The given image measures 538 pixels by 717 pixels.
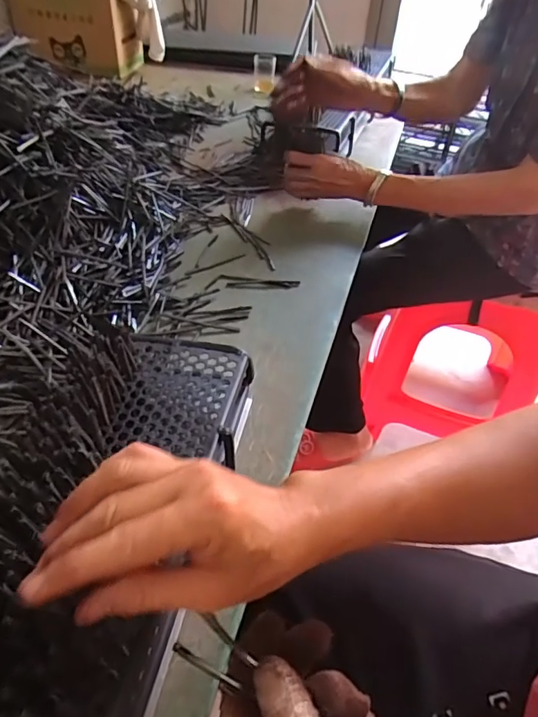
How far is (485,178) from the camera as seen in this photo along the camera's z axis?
2.313 ft

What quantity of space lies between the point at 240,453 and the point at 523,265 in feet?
2.191

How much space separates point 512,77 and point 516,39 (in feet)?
0.170

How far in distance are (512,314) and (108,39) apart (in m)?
1.270

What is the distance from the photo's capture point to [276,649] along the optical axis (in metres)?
0.281

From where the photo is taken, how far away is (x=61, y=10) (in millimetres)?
1278

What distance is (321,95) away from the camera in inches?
30.08

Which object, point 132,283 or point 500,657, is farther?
point 132,283

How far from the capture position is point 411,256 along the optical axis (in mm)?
870

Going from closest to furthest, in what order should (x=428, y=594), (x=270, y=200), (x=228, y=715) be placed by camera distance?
(x=228, y=715) → (x=428, y=594) → (x=270, y=200)

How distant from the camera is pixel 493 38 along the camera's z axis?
0.857 meters

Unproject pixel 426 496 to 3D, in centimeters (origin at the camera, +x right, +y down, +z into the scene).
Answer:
(9.4, 8.2, 30.1)

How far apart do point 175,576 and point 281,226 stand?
651mm

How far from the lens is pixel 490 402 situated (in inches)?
54.11

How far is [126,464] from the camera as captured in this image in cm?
25.0

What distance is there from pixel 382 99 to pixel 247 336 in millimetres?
503

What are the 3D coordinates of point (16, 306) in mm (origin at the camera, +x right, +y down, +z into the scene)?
(-281, -58, 545)

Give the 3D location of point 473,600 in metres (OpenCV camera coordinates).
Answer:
(0.170, 0.200, 0.421)

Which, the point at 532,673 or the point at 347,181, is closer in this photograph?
the point at 532,673

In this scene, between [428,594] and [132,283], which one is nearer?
[428,594]

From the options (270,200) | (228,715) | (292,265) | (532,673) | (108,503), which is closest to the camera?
(108,503)

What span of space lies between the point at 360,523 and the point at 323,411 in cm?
75.8

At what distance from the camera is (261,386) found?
20.66 inches
